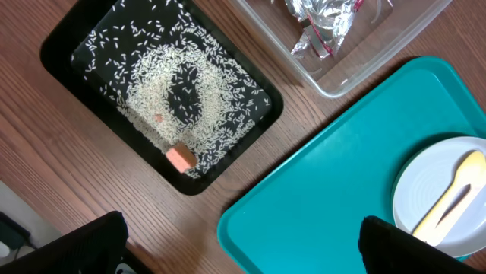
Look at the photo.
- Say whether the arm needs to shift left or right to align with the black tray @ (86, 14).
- Left
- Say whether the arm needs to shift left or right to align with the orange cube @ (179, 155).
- Left
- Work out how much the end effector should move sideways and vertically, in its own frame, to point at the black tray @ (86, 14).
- Left: 7.8 in; up: 3.0 in
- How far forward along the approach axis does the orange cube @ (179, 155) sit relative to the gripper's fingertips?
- 8.2 in
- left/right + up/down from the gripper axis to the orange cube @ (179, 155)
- Left: 3.3 in; down: 3.6 in
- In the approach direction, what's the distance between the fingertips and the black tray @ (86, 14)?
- 10.7 in
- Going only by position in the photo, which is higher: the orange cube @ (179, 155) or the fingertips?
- The orange cube @ (179, 155)
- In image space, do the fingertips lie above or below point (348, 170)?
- Below
